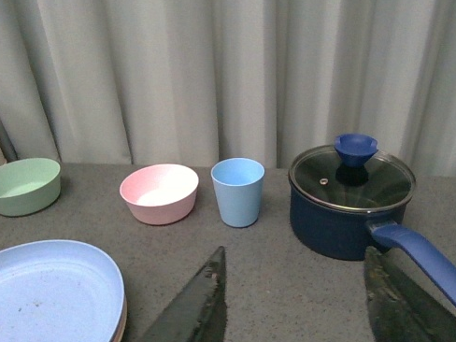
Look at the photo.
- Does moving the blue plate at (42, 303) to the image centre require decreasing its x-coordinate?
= no
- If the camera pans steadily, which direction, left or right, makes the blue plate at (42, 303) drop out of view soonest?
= right
